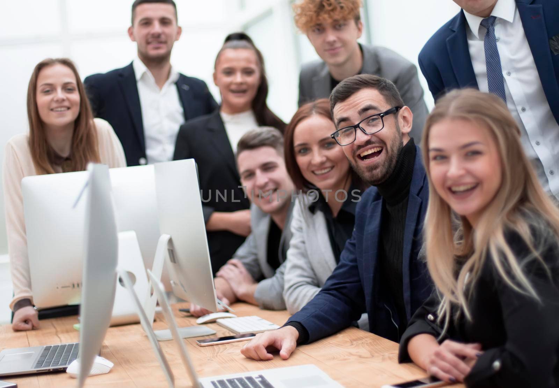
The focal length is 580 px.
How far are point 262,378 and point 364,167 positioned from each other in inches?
31.4

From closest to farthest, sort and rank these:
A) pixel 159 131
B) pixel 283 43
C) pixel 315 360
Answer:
pixel 315 360, pixel 159 131, pixel 283 43

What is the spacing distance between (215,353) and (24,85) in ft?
18.1

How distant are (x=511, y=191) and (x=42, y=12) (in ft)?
20.6

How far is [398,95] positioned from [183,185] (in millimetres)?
803

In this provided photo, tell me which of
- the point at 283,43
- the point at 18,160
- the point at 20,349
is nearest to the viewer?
the point at 20,349

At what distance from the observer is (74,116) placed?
282 centimetres

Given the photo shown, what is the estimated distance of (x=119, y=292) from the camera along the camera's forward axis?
218cm

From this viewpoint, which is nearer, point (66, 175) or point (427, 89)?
point (66, 175)

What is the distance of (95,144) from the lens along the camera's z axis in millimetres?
2832

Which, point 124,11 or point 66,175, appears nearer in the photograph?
point 66,175

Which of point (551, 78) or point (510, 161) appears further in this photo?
point (551, 78)

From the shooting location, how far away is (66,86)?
112 inches

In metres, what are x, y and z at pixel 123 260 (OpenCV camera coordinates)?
(-0.41, 0.17, 1.54)

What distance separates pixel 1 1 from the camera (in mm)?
6199

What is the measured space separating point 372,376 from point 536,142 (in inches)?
48.3

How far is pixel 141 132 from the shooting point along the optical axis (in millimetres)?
3719

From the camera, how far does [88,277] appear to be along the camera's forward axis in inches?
44.8

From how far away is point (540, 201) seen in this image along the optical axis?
124cm

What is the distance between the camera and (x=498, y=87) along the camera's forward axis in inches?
87.3

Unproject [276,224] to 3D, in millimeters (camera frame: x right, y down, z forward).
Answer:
(-13, 151, 2836)

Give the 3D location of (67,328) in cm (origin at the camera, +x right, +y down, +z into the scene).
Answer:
(-87, 55, 238)

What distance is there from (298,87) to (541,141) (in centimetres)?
162
